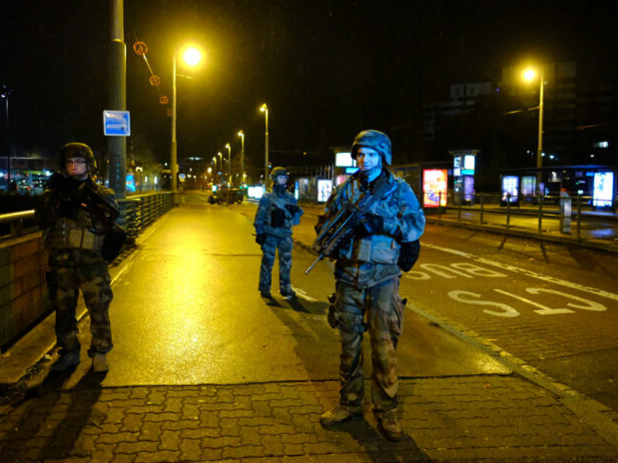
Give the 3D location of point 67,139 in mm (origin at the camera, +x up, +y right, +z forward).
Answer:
(7961, -20830, 46433)

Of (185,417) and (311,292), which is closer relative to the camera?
(185,417)

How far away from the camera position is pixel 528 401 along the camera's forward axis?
4.15 metres

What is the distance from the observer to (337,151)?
41.6 m

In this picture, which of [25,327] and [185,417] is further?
[25,327]

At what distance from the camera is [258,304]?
23.6ft

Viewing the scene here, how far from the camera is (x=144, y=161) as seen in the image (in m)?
61.8

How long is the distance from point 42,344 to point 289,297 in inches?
132

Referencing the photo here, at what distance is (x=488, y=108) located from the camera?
2799 inches

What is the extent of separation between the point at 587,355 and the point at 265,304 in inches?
149

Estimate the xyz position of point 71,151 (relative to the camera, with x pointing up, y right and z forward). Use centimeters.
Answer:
(65, -191, 434)

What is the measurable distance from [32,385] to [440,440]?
120 inches

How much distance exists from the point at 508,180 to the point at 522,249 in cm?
2089

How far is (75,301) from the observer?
453cm

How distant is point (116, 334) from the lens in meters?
5.66

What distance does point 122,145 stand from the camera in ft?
34.7

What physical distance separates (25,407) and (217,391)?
135 centimetres

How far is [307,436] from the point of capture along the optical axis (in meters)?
3.51

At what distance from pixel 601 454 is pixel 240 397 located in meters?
2.41

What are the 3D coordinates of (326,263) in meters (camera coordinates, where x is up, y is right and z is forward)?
(-0.67, 0.37, 11.29)

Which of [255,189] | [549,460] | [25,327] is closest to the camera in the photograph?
[549,460]

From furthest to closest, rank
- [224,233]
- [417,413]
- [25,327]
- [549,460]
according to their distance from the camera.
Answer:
1. [224,233]
2. [25,327]
3. [417,413]
4. [549,460]

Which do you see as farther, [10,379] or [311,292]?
[311,292]
